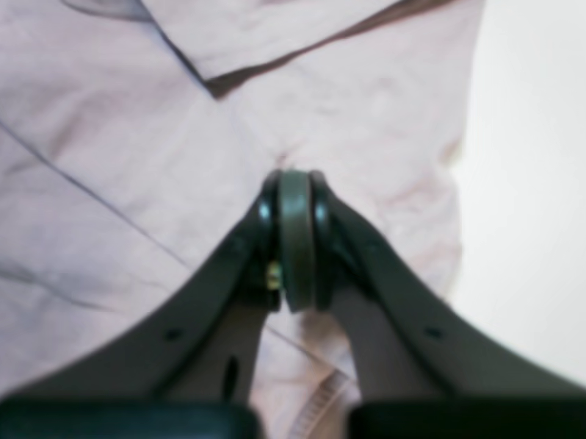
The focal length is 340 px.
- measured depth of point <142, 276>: 0.168 m.
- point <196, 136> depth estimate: 0.168 m.
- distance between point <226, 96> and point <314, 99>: 0.043 m.
